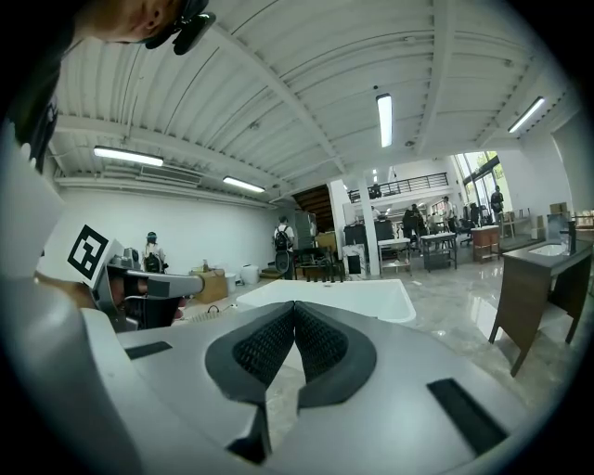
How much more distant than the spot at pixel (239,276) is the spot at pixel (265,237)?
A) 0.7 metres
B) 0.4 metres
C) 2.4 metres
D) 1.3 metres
D)
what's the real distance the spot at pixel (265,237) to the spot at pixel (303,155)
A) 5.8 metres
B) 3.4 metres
B)
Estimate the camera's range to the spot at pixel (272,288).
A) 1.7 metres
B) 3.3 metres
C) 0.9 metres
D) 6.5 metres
A)
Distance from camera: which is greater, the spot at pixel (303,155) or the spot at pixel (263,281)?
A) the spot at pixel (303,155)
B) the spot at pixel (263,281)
B)
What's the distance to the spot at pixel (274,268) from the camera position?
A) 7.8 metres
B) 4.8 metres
B)
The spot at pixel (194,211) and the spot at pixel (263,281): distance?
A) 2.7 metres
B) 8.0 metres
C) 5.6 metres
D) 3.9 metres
A)
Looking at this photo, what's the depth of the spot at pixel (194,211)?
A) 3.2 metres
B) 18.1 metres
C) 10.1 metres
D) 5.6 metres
A)
